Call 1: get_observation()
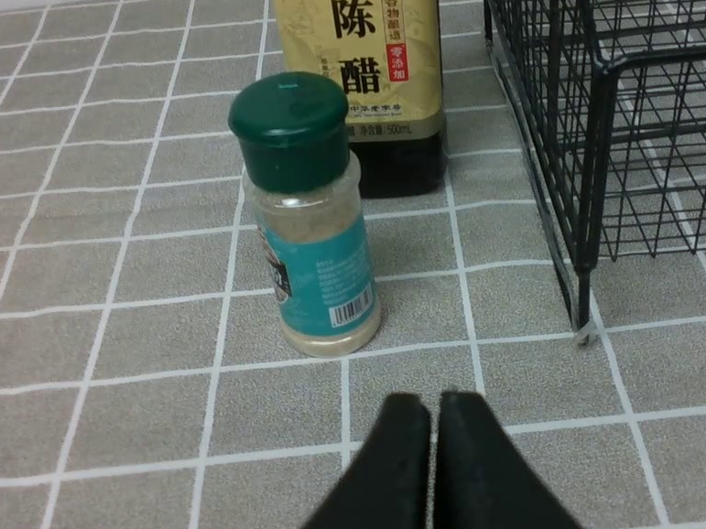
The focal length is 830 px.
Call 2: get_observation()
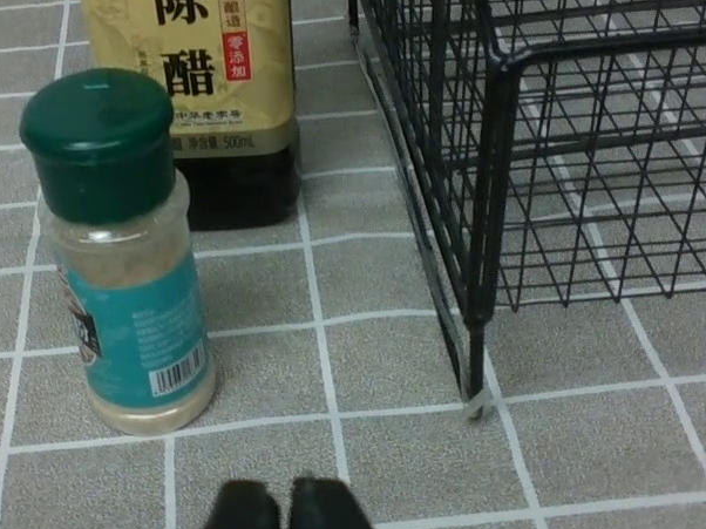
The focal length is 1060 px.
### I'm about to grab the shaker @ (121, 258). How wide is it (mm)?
33 millimetres

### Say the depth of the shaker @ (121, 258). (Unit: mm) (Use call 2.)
255 millimetres

